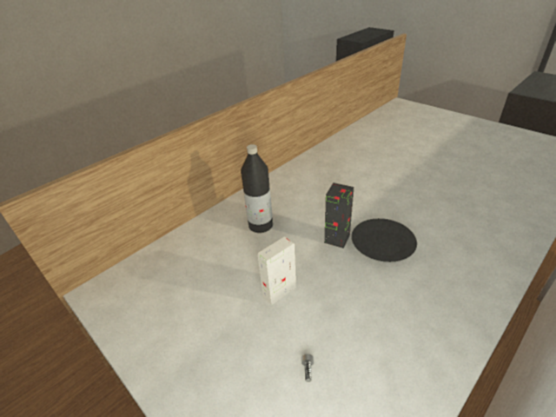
From the camera, how far is the point at (285,274)? Report lengths in cm. Reply in plain English.

The picture puts the point at (285,274) at a depth of 98.3 centimetres.

Give the depth of the bolt at (307,365) relative to the camera. Report lengths in cm. Reply in plain English.

The camera sees the bolt at (307,365) at a depth of 84.5 centimetres.

Length of the straight line joining the box at (338,215) and the point at (334,195)? Report lengths in cm. Reply in plain English.

The 3D distance between the box at (338,215) and the point at (334,195) comes to 6.8 centimetres.

Which of the point at (182,255) and the point at (447,148) is at the front, depth-wise? Reply in plain English.

Between the point at (182,255) and the point at (447,148), the one that comes first in depth is the point at (182,255).

Who's farther from the camera here, the box at (338,215) or the point at (9,380)? Reply in plain English.

Measured from the camera, the farther of the box at (338,215) and the point at (9,380) is the point at (9,380).

